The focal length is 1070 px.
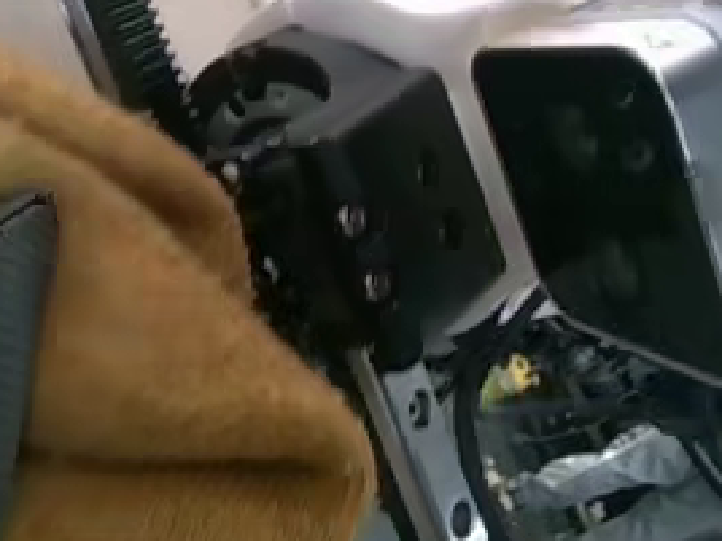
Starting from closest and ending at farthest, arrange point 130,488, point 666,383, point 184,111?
point 130,488 → point 666,383 → point 184,111

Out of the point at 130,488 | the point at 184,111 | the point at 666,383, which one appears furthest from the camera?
the point at 184,111

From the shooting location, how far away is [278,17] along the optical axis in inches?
7.55

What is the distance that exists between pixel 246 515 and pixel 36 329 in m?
0.026

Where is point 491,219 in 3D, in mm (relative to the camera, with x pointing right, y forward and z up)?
(20, 160, 8)

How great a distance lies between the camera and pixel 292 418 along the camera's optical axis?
0.101m

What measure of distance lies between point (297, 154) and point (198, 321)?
0.047 m

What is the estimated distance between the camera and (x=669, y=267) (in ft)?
0.406

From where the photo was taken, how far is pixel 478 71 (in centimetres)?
14.4

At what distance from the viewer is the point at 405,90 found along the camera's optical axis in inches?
6.00

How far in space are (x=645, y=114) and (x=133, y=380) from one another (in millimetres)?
62

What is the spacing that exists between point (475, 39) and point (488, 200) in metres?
0.024

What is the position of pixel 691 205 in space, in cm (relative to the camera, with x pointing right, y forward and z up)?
(3.6, 11.6, 0.7)

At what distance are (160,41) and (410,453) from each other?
0.264 feet

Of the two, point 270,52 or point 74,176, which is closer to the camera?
point 74,176

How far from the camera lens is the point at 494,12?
5.85 inches

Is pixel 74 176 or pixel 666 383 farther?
pixel 666 383

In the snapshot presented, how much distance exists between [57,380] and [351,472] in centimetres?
2.9

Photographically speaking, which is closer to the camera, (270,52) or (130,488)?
(130,488)

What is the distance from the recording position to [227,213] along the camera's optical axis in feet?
0.410

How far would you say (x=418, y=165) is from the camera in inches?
6.04

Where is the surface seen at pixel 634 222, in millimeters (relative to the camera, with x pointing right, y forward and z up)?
(32, 126, 6)

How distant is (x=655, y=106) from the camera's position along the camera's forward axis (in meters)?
0.114
